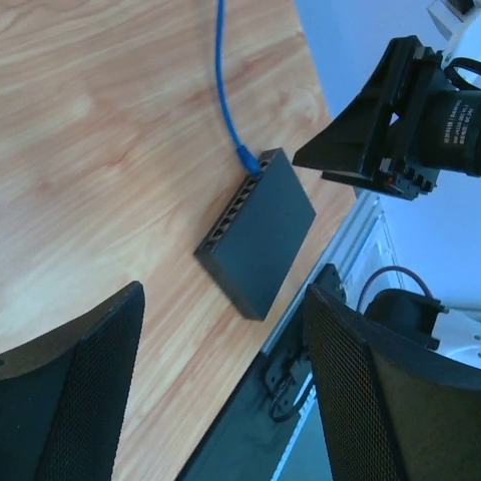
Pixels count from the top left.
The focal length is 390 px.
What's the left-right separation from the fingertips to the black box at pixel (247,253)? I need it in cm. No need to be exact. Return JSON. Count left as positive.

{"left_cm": -2}

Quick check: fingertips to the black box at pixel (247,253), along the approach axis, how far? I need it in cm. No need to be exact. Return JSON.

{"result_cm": 16}

